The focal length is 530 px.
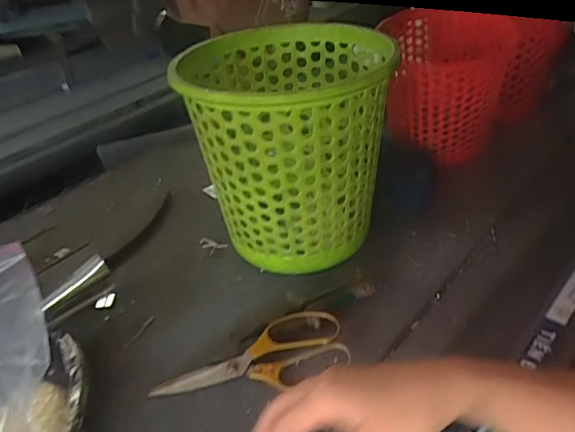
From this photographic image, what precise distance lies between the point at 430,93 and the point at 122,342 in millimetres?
526

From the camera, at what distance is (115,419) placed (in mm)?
497

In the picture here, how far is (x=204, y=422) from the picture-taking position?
0.494 meters

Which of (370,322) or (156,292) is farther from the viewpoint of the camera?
(156,292)

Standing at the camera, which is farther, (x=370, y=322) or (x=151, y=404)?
(x=370, y=322)

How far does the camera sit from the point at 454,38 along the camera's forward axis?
2.874 feet

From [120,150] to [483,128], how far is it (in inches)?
25.32

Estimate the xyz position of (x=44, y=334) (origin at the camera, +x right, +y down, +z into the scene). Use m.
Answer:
(-0.217, 0.106, 0.472)

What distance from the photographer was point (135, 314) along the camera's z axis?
61.8 cm

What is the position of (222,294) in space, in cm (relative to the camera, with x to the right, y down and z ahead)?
(-7.9, 9.5, 64.1)

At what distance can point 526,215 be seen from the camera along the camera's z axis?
71.2 centimetres

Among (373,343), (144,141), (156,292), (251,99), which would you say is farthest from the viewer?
(144,141)

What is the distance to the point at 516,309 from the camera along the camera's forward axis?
1.832 feet

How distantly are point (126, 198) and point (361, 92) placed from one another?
49.6 centimetres

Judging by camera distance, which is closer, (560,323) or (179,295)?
(560,323)

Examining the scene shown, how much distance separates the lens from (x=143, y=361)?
22.17 inches

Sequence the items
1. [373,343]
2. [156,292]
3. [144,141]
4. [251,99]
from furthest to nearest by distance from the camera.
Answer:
[144,141], [156,292], [373,343], [251,99]

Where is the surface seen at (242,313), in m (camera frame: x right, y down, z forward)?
(-0.052, 0.112, 0.606)

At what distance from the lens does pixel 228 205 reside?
618 mm

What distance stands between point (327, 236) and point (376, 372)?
265mm

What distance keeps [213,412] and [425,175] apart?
493mm

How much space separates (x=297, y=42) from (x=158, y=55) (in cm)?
83.3

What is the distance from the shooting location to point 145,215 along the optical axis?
85.9cm
